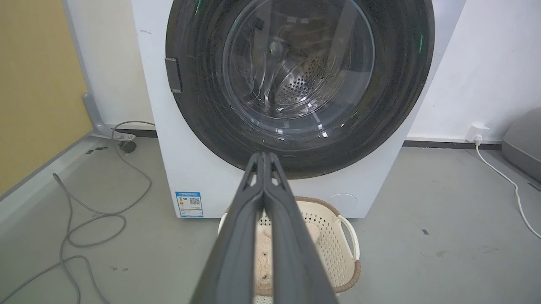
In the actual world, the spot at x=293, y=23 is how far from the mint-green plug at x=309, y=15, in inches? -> Mint-green plug not found
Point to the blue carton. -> No blue carton in this image
